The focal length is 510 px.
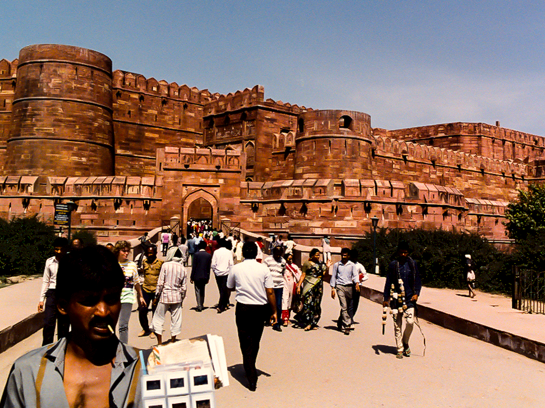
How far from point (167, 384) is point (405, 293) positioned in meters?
4.55

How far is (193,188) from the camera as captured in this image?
2152 centimetres

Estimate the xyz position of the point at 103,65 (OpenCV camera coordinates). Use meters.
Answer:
(-8.31, -6.85, 25.35)

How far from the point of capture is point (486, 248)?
14816 millimetres

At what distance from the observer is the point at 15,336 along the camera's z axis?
6.18 metres

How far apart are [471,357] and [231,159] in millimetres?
17125

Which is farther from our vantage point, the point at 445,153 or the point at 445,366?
the point at 445,153

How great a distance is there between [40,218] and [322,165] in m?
11.6

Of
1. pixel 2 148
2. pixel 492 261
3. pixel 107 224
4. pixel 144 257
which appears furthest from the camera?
pixel 2 148

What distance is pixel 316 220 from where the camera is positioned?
64.6 feet

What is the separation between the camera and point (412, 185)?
2088 centimetres

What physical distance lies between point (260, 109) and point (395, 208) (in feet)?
32.7

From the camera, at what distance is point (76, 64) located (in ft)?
78.7

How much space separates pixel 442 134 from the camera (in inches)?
1383

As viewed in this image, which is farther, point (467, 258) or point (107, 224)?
point (107, 224)

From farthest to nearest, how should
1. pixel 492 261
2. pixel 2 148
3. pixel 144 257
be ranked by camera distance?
pixel 2 148 → pixel 492 261 → pixel 144 257

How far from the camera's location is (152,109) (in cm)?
2865

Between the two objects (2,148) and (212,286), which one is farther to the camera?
(2,148)

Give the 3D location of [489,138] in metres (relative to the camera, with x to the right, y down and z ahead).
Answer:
(14.94, -4.49, 34.75)

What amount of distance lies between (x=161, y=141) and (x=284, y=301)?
2294 centimetres

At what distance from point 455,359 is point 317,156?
17.0m

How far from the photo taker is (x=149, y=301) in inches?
269

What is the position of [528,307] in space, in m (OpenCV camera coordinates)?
(4.49, 1.82, 8.85)
